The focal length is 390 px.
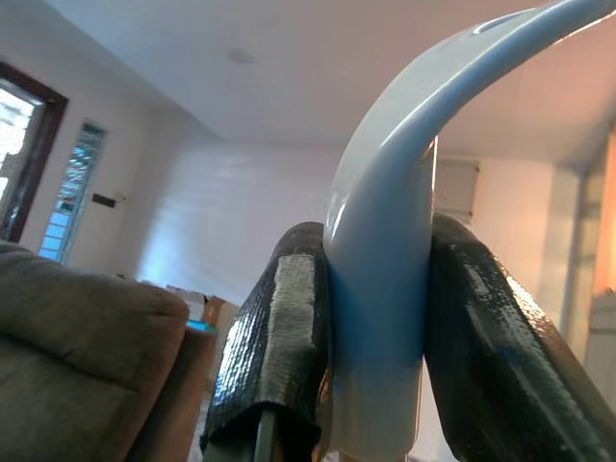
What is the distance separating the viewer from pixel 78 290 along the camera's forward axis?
96.8cm

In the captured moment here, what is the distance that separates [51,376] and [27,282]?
10.11 inches

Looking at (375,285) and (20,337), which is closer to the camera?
(375,285)

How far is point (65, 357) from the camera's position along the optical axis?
0.912 metres

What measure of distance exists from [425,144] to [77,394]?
104.9 centimetres

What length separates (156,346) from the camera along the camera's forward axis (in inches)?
35.90

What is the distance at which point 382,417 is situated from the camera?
8.6cm

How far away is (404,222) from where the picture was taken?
0.070 meters

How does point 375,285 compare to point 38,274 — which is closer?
point 375,285

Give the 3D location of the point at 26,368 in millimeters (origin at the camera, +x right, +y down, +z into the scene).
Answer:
(-670, 341, 940)

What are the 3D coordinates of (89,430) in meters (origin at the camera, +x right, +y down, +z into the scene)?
(-0.474, 0.447, 0.855)

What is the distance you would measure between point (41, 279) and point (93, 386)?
32.3 cm

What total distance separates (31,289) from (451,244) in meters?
1.174

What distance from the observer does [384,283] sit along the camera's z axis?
73 millimetres

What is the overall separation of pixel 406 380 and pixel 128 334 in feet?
3.129

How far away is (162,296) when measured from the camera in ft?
3.156

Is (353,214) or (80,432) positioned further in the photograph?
(80,432)

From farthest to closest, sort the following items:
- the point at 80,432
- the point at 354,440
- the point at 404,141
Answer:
the point at 80,432 → the point at 354,440 → the point at 404,141

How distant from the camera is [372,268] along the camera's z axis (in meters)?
0.072

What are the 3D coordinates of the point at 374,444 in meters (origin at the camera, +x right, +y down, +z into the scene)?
(0.016, 0.049, 0.088)

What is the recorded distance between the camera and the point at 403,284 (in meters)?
0.073

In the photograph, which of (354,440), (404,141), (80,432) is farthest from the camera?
(80,432)

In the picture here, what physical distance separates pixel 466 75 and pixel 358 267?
3.7 centimetres
